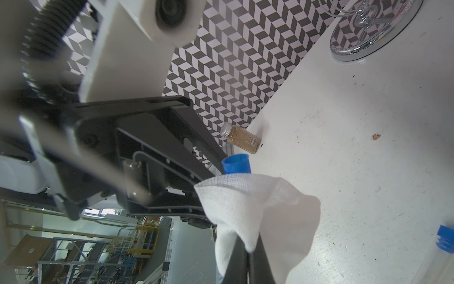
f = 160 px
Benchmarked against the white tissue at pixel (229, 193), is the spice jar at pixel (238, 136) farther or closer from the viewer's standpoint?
Farther
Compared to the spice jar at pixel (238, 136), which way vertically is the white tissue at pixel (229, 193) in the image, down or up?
Down
